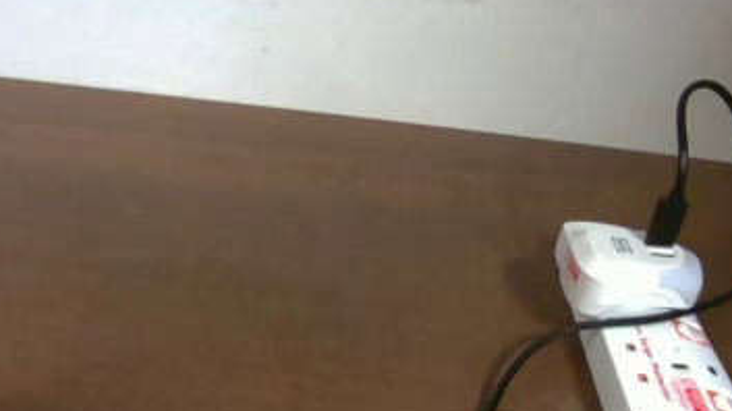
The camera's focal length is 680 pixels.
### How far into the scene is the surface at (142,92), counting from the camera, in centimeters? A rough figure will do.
Depth: 62 centimeters.

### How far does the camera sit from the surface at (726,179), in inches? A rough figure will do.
It's roughly 24 inches from the lens.

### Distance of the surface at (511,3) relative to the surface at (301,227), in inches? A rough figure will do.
approx 11 inches

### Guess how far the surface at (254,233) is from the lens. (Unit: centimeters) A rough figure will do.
It's about 44 centimeters away.

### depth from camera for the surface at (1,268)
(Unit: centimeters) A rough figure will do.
Roughly 38 centimeters.

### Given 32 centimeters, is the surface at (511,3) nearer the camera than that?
No.

